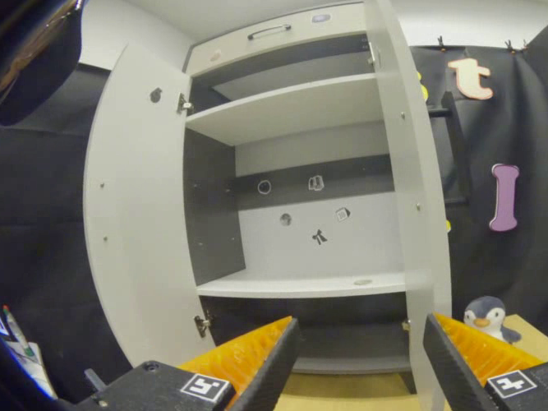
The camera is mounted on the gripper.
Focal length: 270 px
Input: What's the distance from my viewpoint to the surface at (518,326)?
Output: around 43.5 cm
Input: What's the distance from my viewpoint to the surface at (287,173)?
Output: around 77.7 cm
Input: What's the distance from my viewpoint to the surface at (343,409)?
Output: around 38.9 cm
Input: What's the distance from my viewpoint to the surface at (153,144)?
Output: around 50.7 cm
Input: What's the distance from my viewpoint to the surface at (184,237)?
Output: around 59.2 cm
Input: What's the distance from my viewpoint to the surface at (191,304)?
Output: around 56.6 cm
